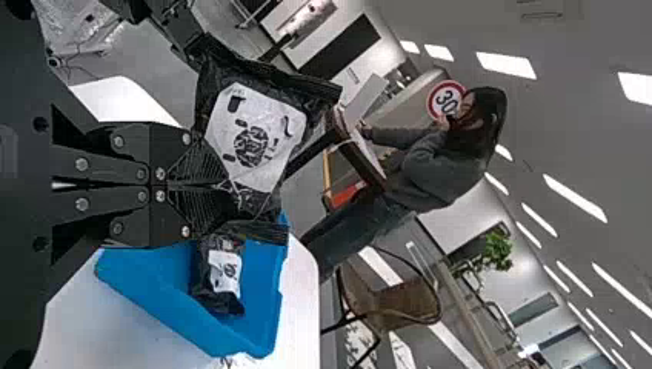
Which object lies further away from the lens, the surface at x=351, y=312 or the surface at x=185, y=325?
A. the surface at x=185, y=325 B. the surface at x=351, y=312
Answer:
B
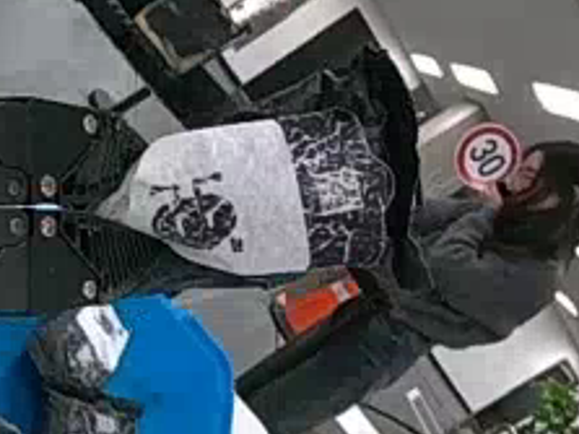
Which object lies further away from the lens, the surface at x=22, y=68 or the surface at x=305, y=14?
A. the surface at x=305, y=14 B. the surface at x=22, y=68
Answer:
A
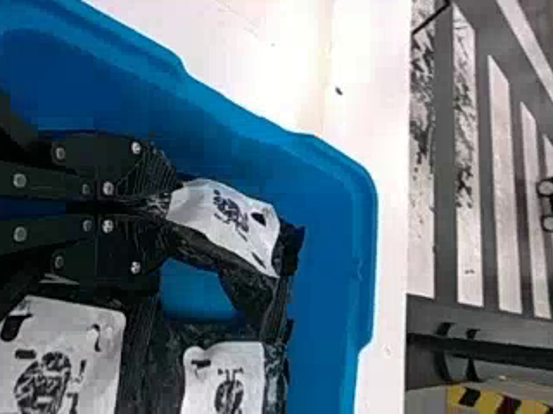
Which object lies further away from the lens, the surface at x=374, y=254 or the surface at x=455, y=376?
A. the surface at x=374, y=254 B. the surface at x=455, y=376
Answer:
B
